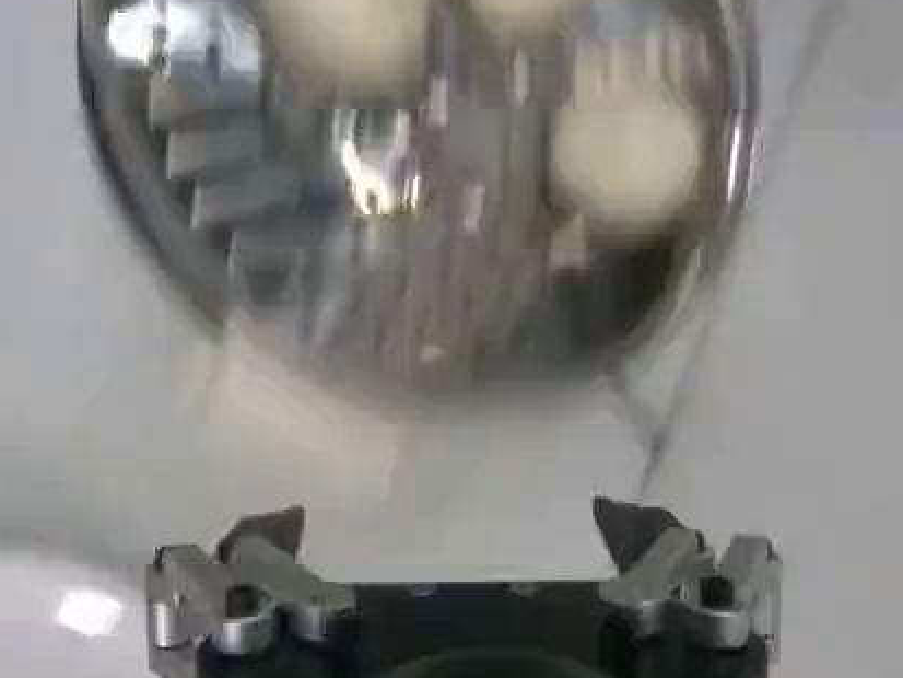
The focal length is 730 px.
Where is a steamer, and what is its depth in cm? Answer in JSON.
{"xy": [156, 176], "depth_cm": 29.3}
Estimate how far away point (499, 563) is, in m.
0.534
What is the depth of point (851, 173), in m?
0.555
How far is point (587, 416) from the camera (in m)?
0.567
